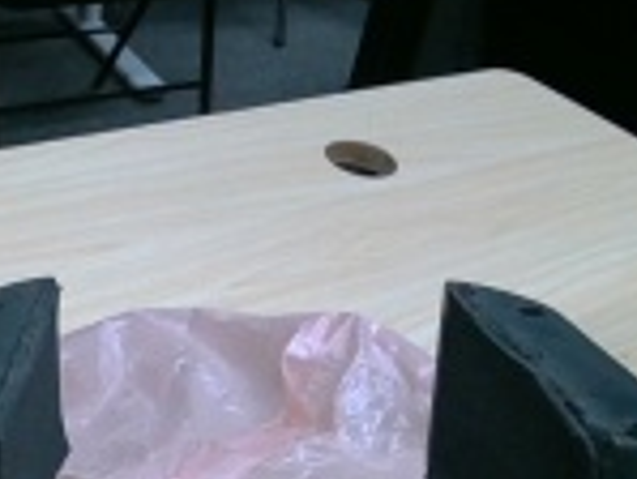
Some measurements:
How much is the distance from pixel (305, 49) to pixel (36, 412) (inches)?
roughly 94.3 inches

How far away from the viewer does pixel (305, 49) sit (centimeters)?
roughly 243.1 centimeters

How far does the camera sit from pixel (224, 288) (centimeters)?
roughly 49.1 centimeters

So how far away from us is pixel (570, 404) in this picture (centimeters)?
roughly 8.4 centimeters

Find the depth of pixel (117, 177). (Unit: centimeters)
roughly 56.1 centimeters

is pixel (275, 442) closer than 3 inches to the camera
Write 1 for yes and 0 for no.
0

